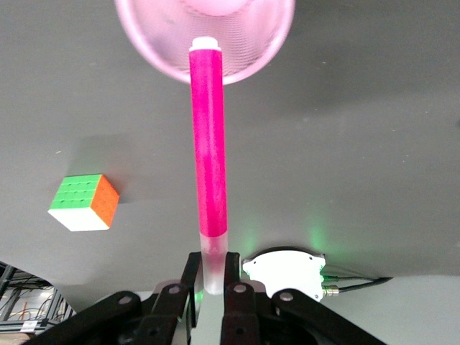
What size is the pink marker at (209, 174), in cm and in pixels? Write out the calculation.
Actual span ≈ 12.6 cm
Opposite edges: (204, 37), (215, 294)
Span in pixels = √((215 − 204)² + (294 − 37)²) = 257 px
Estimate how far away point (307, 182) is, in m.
0.41
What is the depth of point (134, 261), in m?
0.67
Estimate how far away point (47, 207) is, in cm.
47.8
